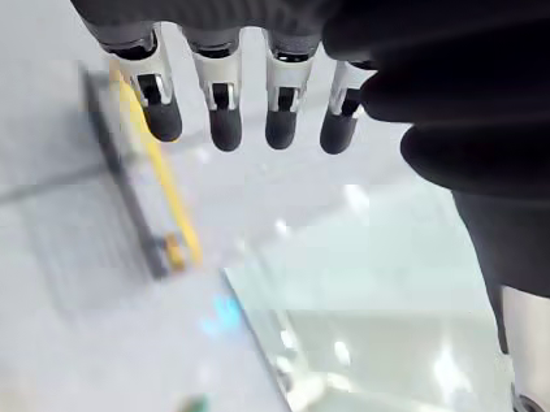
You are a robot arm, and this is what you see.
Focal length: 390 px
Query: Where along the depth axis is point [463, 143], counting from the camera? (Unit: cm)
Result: roughly 7 cm
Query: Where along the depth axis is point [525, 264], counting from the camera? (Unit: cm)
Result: roughly 8 cm
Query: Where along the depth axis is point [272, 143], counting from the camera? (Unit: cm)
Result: roughly 20 cm
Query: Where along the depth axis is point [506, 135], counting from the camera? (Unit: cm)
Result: roughly 7 cm
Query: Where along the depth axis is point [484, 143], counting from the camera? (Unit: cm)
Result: roughly 7 cm
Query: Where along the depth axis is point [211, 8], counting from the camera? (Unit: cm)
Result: roughly 9 cm
